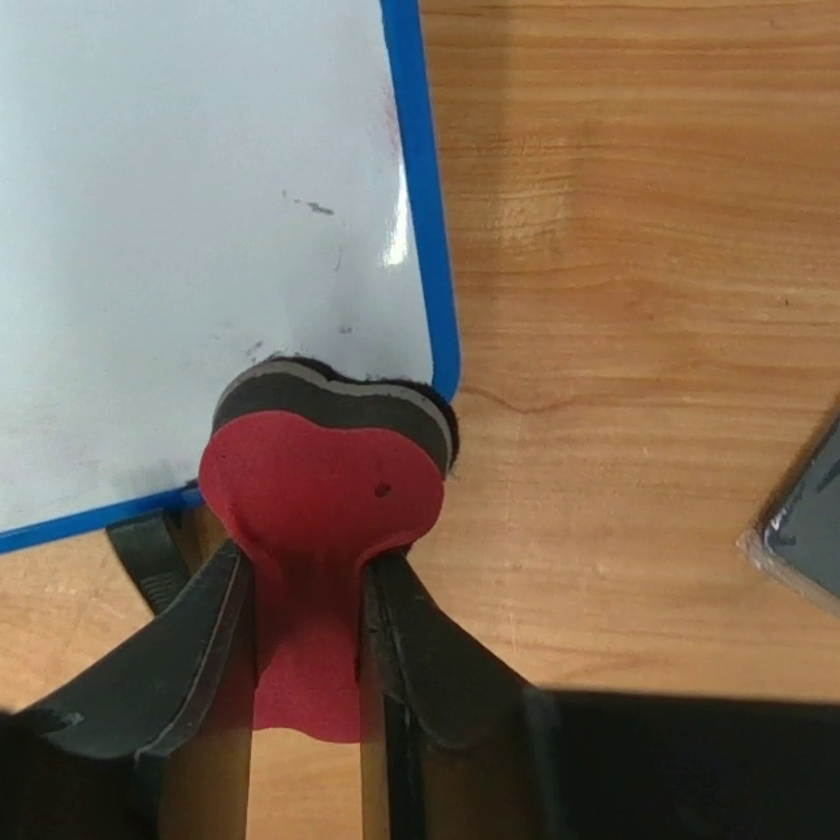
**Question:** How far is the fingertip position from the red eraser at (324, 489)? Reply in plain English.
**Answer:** approx 2.9 cm

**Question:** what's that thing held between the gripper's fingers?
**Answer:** it's a red and black whiteboard eraser.

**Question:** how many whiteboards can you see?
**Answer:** just one

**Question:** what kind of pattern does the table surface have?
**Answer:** it has a wavy wood grain pattern running across it.

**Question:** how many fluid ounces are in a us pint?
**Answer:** 16 fluid ounces

